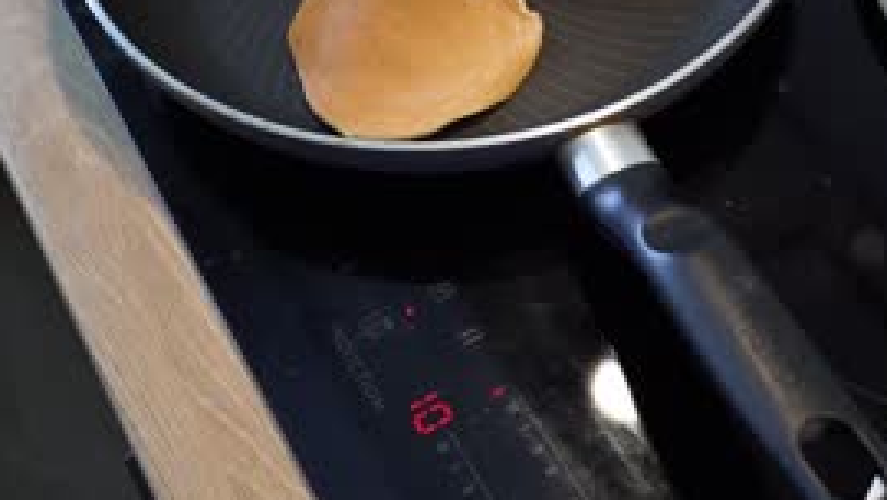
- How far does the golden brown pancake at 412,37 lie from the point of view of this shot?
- Depth: 75 cm.
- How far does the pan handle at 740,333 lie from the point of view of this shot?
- Depth: 58 cm.
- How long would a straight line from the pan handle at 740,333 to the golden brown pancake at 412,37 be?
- 22 cm or so.
